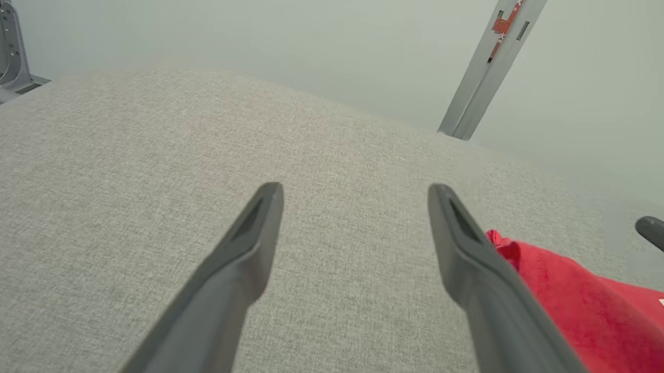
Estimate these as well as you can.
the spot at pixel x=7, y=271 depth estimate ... 19.7cm.
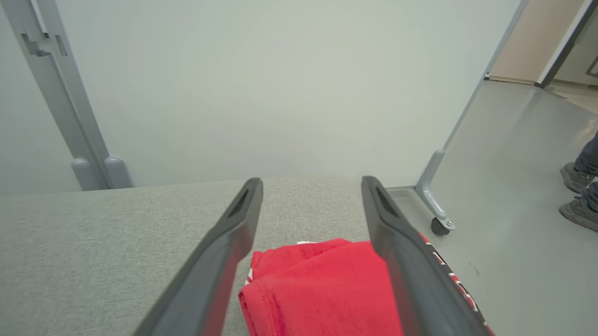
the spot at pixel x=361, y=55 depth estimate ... 57.5cm.
